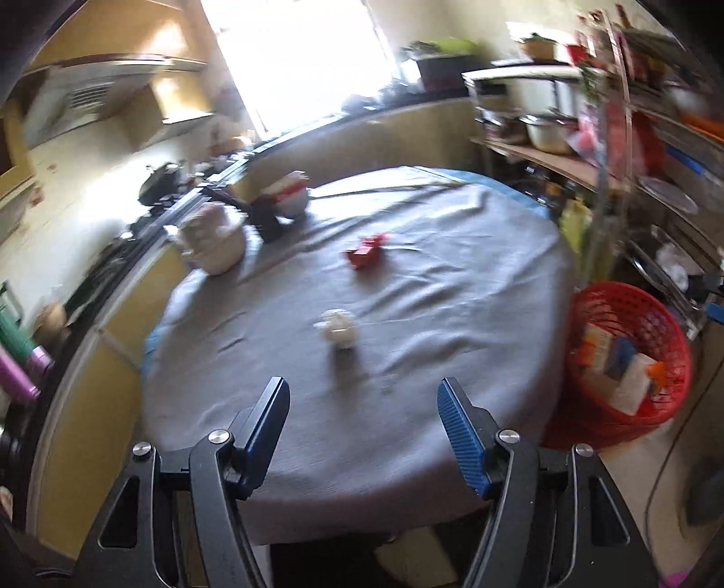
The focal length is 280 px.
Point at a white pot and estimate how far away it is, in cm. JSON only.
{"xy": [217, 240], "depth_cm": 55.7}
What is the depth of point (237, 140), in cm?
160.5
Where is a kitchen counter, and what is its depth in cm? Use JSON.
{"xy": [146, 250], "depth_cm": 64.2}
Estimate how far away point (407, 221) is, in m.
0.502
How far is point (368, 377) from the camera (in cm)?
28.9
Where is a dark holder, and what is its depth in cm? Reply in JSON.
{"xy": [267, 217], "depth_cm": 62.3}
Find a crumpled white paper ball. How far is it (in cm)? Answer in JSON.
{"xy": [337, 328], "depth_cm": 31.2}
